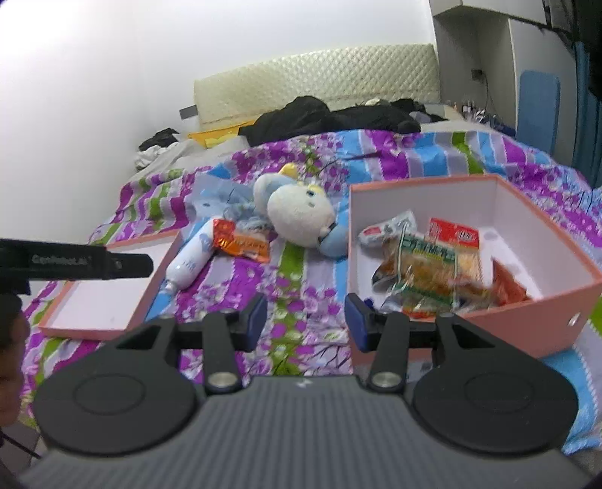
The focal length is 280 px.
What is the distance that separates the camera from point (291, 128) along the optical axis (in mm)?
1004

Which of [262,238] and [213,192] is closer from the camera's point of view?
[262,238]

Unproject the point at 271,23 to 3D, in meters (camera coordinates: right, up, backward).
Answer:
(-0.252, 1.543, -1.620)

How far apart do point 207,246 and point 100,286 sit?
0.323 meters

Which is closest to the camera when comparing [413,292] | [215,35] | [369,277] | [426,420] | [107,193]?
[426,420]

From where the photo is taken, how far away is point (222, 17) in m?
1.591

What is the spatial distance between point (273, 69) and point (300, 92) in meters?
0.271

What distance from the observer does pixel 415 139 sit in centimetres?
74.3

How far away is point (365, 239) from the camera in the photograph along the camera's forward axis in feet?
1.669

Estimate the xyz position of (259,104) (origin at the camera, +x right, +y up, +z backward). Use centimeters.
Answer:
(-33.9, 93.5, -186.0)

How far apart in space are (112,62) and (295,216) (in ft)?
6.779

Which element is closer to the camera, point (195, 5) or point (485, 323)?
point (485, 323)

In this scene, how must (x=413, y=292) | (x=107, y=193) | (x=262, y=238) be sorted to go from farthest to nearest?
1. (x=107, y=193)
2. (x=262, y=238)
3. (x=413, y=292)

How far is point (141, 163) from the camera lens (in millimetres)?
1772

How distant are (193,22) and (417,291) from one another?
238.4cm

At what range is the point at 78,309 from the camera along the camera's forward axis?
1.558 feet

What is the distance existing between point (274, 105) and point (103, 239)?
1.518 metres

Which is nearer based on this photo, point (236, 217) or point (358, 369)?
point (358, 369)

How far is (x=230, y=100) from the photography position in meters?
1.857

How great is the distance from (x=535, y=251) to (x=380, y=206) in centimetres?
30.2

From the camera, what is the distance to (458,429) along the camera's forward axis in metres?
0.036

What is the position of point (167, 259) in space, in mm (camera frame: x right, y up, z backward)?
(-313, -60, -577)

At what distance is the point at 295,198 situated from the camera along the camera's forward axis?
1.621ft
